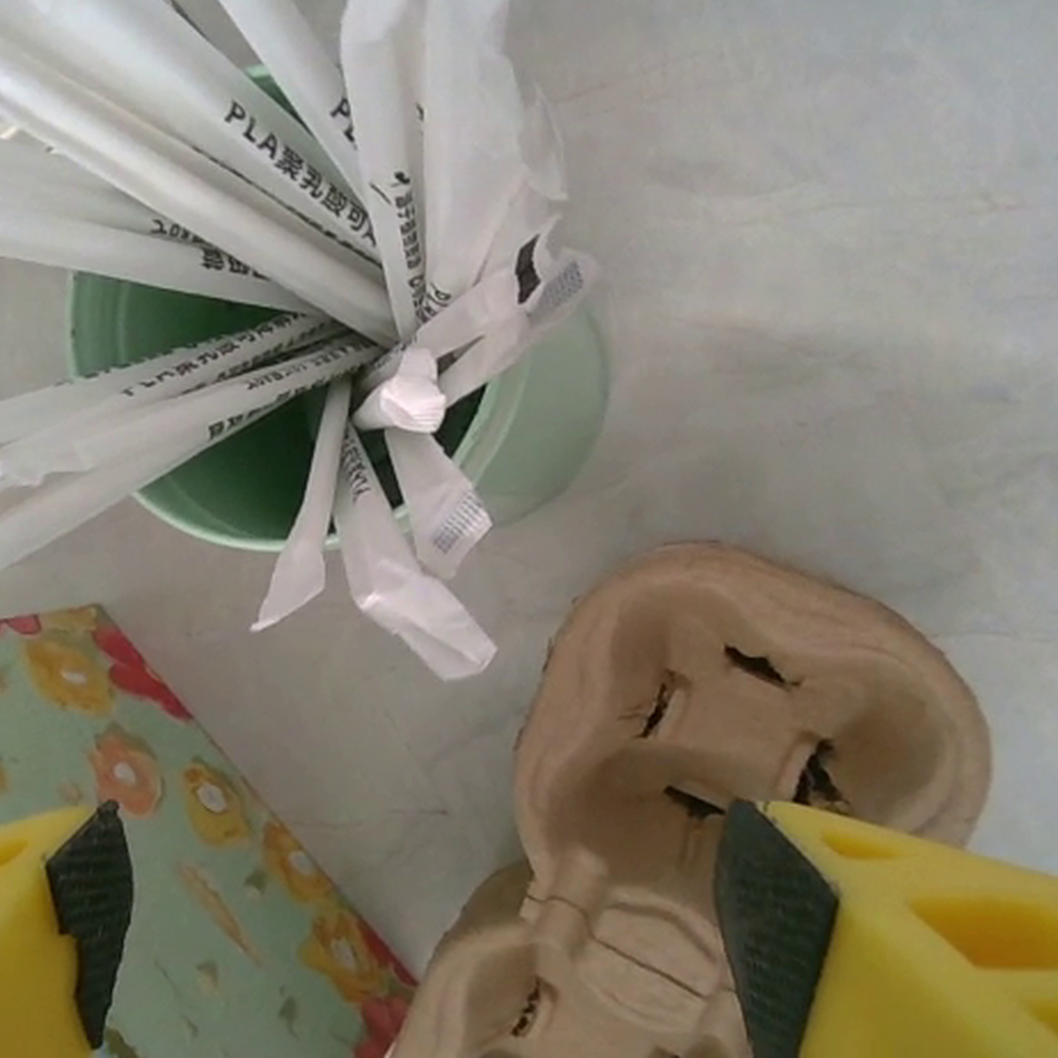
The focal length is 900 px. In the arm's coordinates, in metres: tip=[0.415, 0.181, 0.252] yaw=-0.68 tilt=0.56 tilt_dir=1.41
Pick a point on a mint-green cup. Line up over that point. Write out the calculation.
Mint-green cup: at (241, 509)
Spot straight below the gripper: (589, 657)
Offset right in the image ≈ -0.075 m
Offset up in the image ≈ 0.040 m
Image right, in the arm's axes = (cos(yaw), sin(yaw)) = (cos(-0.68), sin(-0.68)) = (0.778, -0.629)
Image up, in the arm's axes = (-sin(yaw), cos(yaw)) = (0.629, 0.778)
Move = offset right × image right + offset up × image up = -0.075 × (0.778, -0.629) + 0.040 × (0.629, 0.778) = (-0.033, 0.078) m
Target = tip + move = (0.415, 0.181) + (-0.033, 0.078) = (0.382, 0.259) m
Length of the move = √((-0.033)² + 0.078²) = 0.085 m
Lined up already (within 0.02 m)? 0.085 ≥ 0.02, so no
